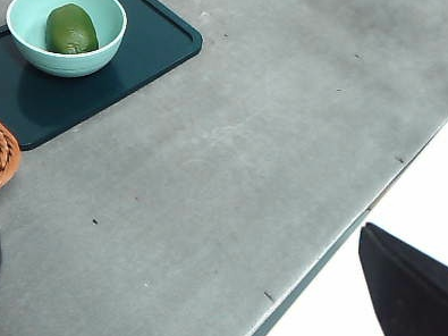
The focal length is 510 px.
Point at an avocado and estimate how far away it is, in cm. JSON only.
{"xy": [68, 31], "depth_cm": 53.7}
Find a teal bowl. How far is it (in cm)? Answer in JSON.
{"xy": [28, 13], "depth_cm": 55.3}
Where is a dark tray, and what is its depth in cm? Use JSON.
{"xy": [39, 105], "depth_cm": 52.6}
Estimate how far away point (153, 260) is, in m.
0.43
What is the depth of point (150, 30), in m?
0.63
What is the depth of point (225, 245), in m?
0.45
